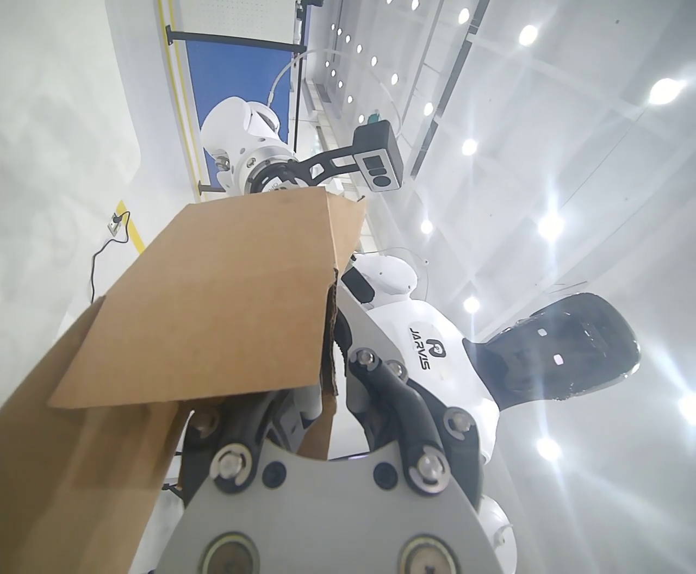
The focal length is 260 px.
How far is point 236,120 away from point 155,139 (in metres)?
2.421

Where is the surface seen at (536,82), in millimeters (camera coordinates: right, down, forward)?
(2930, -3010, 3441)

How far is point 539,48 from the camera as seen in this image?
3230mm

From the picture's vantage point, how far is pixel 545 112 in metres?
3.493

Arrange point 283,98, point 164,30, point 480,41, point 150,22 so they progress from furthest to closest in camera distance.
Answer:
point 480,41, point 283,98, point 164,30, point 150,22

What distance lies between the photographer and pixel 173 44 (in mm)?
2087

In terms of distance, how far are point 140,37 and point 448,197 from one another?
512.8cm

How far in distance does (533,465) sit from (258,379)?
5274 millimetres

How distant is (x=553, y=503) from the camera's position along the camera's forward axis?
326.1 cm

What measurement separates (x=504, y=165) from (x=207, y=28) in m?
4.562

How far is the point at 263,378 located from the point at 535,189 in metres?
5.312

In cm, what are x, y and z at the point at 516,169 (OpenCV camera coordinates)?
(302.3, -202.2, 413.0)

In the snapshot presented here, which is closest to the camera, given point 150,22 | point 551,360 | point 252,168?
point 252,168

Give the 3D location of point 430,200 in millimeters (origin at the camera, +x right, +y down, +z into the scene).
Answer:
(2122, -1984, 5570)

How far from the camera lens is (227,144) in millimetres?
275

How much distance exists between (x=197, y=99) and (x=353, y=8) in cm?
571.1

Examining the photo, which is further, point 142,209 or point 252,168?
point 142,209

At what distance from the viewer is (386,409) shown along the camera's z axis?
2.98 inches

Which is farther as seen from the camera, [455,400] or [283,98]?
[283,98]

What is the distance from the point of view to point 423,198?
18.649ft

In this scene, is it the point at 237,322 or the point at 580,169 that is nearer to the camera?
the point at 237,322

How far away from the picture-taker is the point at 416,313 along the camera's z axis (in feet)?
1.500

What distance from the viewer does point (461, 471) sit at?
0.061m
